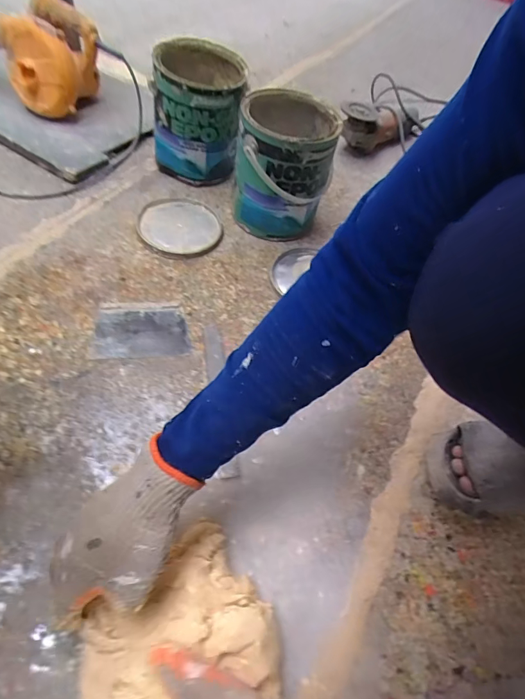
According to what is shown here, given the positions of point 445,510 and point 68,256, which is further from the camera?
point 68,256

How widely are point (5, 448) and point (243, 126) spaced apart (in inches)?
23.56

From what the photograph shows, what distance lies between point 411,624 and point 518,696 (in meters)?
0.123

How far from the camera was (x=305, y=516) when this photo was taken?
1.597 feet

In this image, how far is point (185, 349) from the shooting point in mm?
601

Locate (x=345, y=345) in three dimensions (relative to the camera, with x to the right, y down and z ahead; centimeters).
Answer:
(6.8, -0.3, 32.9)

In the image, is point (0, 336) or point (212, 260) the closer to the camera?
point (0, 336)

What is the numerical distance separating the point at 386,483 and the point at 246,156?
1.806 ft

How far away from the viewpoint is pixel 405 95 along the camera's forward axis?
135.7 centimetres

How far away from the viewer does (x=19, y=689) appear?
36.8 centimetres

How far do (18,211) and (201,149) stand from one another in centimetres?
36.5

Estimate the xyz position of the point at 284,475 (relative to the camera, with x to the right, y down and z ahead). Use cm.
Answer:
(2.8, 16.1, 51.3)

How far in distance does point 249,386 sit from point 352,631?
303 millimetres

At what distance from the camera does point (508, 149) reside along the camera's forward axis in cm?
21.8

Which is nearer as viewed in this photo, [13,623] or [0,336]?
[13,623]

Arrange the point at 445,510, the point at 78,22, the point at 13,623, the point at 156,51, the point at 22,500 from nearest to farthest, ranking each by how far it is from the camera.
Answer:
the point at 13,623 < the point at 22,500 < the point at 445,510 < the point at 156,51 < the point at 78,22

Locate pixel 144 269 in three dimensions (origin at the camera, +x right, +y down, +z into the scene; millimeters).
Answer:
(-202, -138, 687)

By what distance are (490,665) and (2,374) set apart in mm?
680

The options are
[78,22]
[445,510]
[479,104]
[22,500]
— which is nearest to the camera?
[479,104]

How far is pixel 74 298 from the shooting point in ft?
2.078

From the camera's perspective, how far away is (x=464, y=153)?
0.236 meters

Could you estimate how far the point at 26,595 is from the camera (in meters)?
0.404

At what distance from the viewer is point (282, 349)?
325mm
